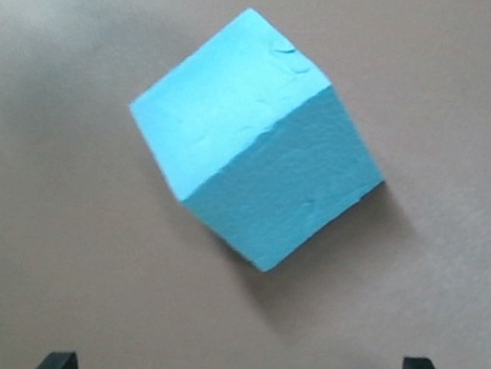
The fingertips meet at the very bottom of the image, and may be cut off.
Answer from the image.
Before approaching the free blue cube, how far must I move horizontally and vertically to be lined up?
Options: 0.3 cm right; 6.7 cm up | 0.3 cm right; 6.7 cm down
Answer: 0.3 cm right; 6.7 cm up
Quick check: fingertips to the free blue cube, along the approach axis, how far? (in centimeters)
Answer: 1.7 cm
